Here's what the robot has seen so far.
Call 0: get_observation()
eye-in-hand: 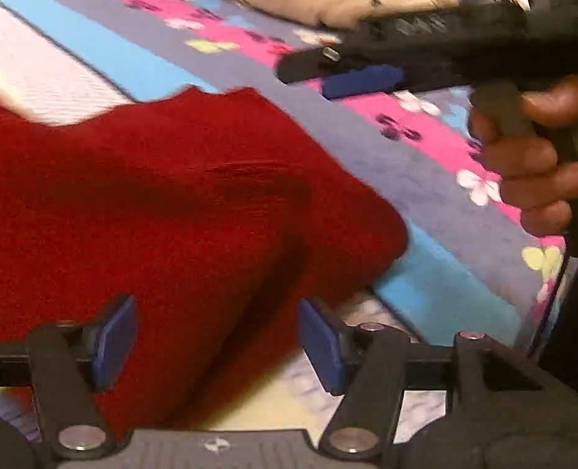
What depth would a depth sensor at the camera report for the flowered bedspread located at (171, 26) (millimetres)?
About 684 mm
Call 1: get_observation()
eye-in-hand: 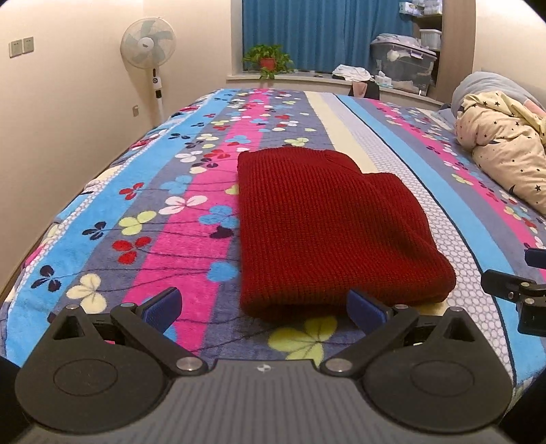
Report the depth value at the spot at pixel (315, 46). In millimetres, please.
About 2094 mm
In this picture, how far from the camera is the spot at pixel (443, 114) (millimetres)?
About 1257 mm
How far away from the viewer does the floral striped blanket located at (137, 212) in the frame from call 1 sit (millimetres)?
About 409 mm
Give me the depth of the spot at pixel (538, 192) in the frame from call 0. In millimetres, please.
About 204 mm
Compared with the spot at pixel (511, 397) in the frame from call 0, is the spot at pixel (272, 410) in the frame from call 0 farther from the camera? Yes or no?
Yes
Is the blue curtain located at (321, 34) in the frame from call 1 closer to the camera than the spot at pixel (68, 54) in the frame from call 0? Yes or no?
No
